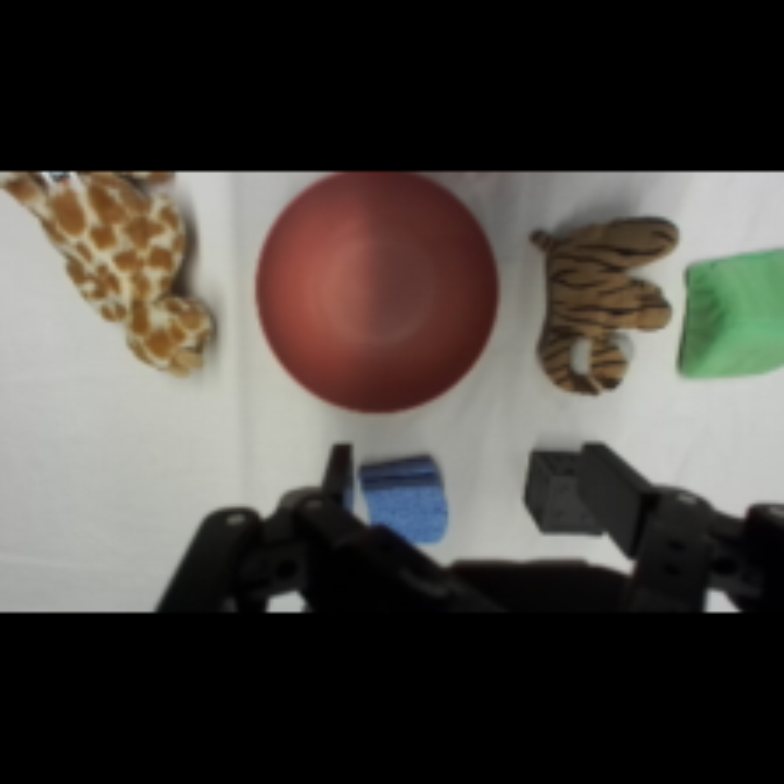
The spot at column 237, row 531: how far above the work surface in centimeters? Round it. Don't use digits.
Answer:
twenty-nine centimetres
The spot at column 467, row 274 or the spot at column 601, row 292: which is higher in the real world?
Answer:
the spot at column 601, row 292
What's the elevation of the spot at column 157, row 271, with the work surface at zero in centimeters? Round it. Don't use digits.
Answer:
five centimetres
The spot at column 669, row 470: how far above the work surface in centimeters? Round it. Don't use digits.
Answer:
zero centimetres
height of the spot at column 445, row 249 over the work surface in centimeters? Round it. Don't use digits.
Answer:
two centimetres
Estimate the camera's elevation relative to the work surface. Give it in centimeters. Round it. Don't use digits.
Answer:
thirty-eight centimetres
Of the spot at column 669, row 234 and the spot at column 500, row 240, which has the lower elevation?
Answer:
the spot at column 500, row 240
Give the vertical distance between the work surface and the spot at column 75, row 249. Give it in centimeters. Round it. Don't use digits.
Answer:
six centimetres
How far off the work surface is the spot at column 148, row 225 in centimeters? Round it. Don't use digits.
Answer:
four centimetres
